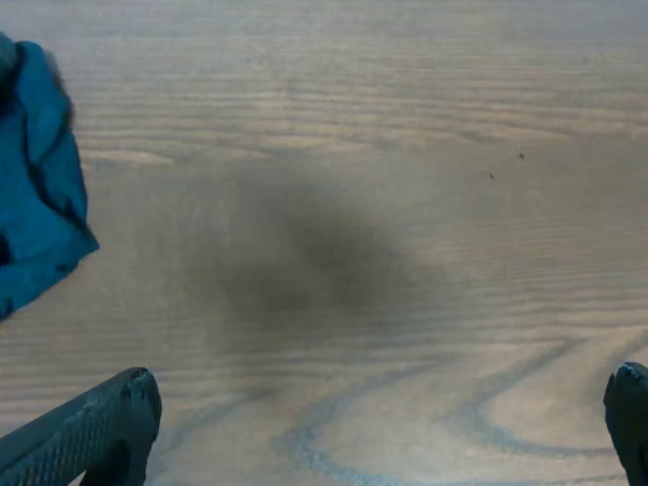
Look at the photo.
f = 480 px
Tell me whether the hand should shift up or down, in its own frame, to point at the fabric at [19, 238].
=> down
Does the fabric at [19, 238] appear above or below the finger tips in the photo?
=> above
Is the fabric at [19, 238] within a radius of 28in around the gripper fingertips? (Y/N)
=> Y
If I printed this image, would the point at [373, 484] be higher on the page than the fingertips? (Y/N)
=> N
